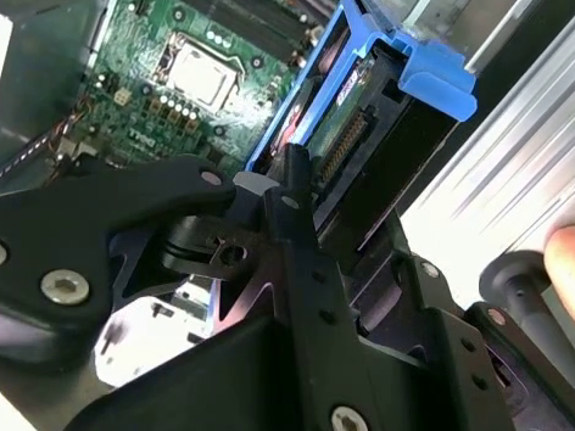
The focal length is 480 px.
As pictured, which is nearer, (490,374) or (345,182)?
(490,374)

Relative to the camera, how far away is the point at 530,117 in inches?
17.49

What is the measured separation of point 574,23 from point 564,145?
111 millimetres

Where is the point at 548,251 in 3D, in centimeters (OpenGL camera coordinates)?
(27.3, -3.8, -49.8)

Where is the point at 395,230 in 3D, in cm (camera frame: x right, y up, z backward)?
(3.2, -0.5, -14.3)

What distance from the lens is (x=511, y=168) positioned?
0.47 meters

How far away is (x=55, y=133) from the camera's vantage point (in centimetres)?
44.6

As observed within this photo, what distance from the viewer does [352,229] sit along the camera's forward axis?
0.14 metres

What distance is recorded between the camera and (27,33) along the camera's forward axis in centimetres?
30.2

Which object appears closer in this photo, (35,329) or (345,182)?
(35,329)

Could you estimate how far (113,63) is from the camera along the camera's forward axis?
1.415 ft

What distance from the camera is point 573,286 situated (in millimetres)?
454

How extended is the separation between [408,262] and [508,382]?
3.9 centimetres

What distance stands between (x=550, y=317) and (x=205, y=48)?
1.375 feet

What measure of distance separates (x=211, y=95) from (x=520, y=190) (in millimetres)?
318

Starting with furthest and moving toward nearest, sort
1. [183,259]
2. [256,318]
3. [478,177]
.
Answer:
[478,177] → [183,259] → [256,318]

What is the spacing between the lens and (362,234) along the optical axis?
14.3 cm

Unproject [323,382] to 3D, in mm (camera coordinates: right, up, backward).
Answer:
(5, -25, -70)

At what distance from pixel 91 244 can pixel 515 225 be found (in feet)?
1.66

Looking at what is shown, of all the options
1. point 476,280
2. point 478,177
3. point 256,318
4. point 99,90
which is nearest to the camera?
point 256,318

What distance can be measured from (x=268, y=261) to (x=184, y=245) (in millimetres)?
22

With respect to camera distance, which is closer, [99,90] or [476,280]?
[99,90]

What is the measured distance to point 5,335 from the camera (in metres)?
0.07
